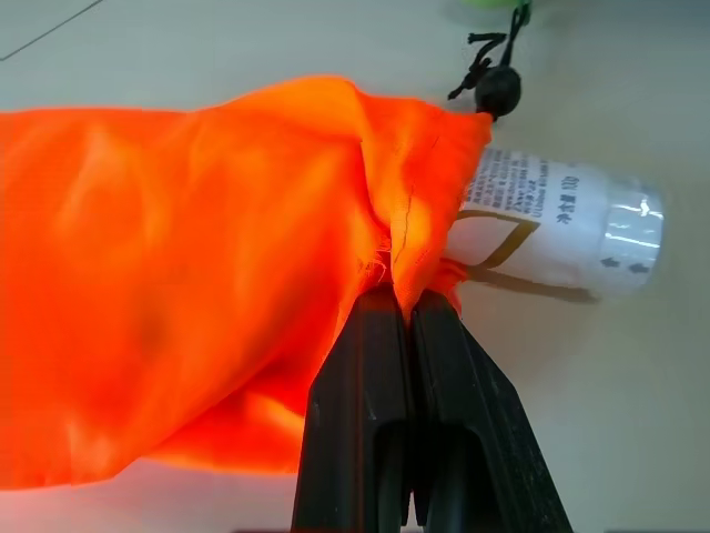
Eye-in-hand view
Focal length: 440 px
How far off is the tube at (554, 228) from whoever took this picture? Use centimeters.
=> That's 11.5 centimeters.
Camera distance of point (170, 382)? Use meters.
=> Close to 0.105 meters.
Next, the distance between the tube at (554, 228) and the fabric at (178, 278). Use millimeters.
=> I get 99 millimeters.
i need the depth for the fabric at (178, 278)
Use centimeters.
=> Close to 11.4 centimeters.
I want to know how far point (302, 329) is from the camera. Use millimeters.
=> 105 millimeters from the camera.
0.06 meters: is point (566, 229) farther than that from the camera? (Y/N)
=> Y
